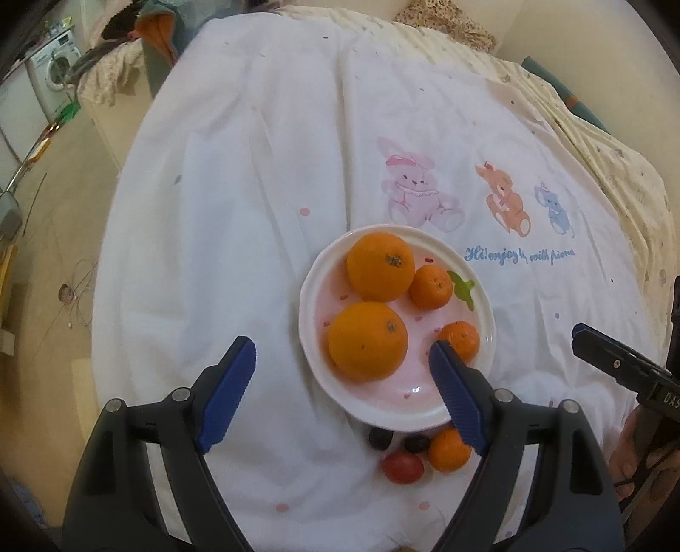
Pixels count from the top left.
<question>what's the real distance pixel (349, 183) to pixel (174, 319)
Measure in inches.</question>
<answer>9.1</answer>
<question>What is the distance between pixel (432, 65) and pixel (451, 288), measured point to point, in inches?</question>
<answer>28.3</answer>
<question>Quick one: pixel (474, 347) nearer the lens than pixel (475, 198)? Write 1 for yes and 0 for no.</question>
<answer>1</answer>
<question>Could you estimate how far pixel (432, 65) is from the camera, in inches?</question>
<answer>22.0</answer>
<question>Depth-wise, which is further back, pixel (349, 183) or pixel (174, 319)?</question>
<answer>pixel (349, 183)</answer>
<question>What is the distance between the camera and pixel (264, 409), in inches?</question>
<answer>6.8</answer>
